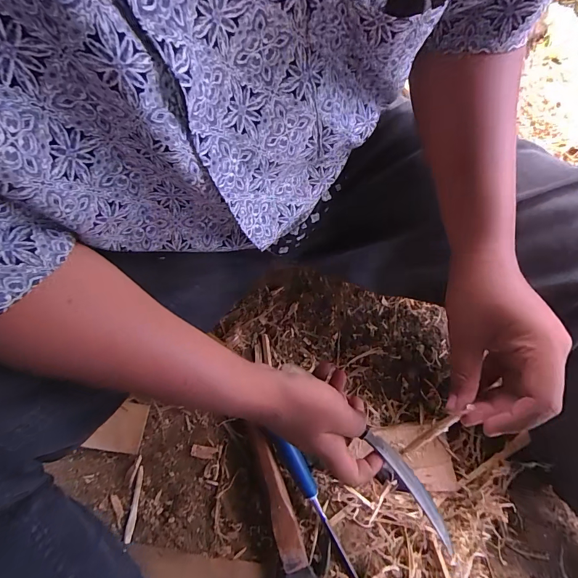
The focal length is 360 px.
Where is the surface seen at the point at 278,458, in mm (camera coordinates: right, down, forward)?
(-14, 218, 464)

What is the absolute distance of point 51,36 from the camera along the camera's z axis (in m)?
0.151

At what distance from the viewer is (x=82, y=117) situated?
0.191 meters

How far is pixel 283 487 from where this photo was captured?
0.454m

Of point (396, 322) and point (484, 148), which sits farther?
point (396, 322)

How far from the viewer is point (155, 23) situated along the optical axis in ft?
0.538

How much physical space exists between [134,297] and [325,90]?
0.683 ft

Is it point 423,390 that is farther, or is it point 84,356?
point 423,390

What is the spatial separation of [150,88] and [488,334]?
0.895 feet

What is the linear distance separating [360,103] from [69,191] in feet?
0.708

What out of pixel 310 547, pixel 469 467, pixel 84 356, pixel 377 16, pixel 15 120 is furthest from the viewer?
pixel 469 467

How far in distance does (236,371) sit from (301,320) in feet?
0.819

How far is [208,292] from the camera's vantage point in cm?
39.4

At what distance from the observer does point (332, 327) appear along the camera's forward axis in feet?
1.767

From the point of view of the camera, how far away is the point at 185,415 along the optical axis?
0.483 meters

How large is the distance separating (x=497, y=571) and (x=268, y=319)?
1.463 ft

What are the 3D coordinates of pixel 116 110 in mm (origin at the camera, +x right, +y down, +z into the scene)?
(-88, -91, 184)

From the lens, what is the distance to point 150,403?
18.88 inches

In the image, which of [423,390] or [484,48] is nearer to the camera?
[484,48]

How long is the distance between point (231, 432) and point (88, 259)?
12.05 inches

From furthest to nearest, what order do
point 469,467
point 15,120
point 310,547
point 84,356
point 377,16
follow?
point 469,467 > point 310,547 > point 84,356 > point 377,16 > point 15,120

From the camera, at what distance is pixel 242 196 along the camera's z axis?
26.6cm

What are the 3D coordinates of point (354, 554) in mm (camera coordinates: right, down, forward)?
(82, 330, 449)
